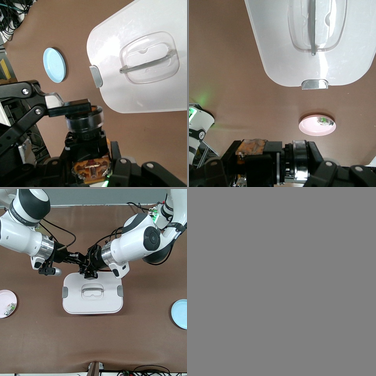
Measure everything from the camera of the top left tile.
### Is pixel (52, 53) more in the foreground than the orange switch at (92, 170)?
no

### How far from the camera would you say pixel (75, 23) is?
62.9 cm

### Along the viewing direction, how far away is pixel (48, 52)?
81.7 cm

### Please compare pixel (181, 132) and pixel (40, 70) and say which is nearer to the camera.
pixel (181, 132)

### How much distance separates the camera from pixel (170, 154)?
52.2 cm

### camera to pixel (186, 143) distance pls
46.7 cm

### Let me check the distance from pixel (181, 132) to the orange switch at (92, 170).
44.2 cm

